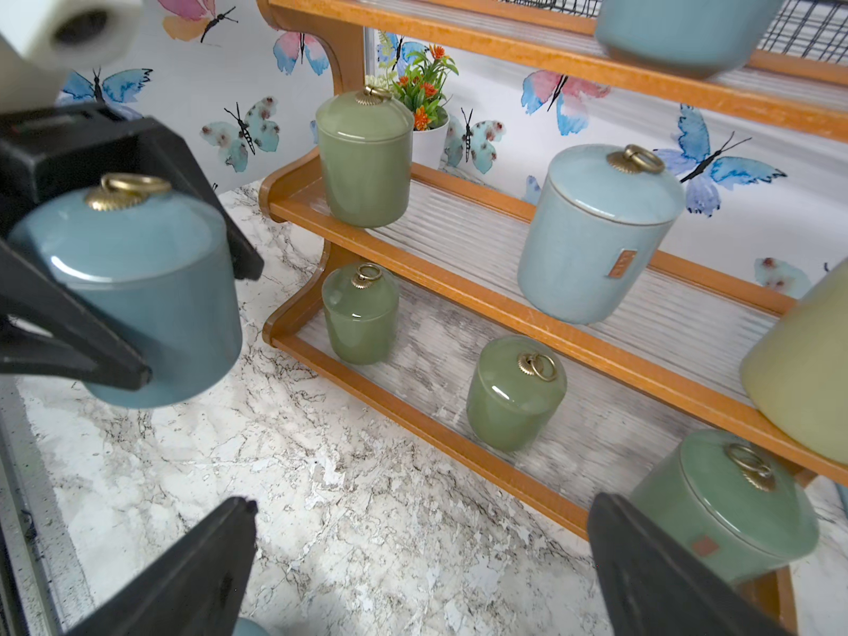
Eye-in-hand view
The in-plane displacement between the gripper axis and the pale blue canister at <695, 38> amounts to 12.1cm right and 12.0cm up.
The lateral offset of the yellow canister at <830, 374> from the gripper fingertips is 21.0cm right.
The fingertips would draw level with the yellow canister at <830, 374> after a forward move of 8.8cm.
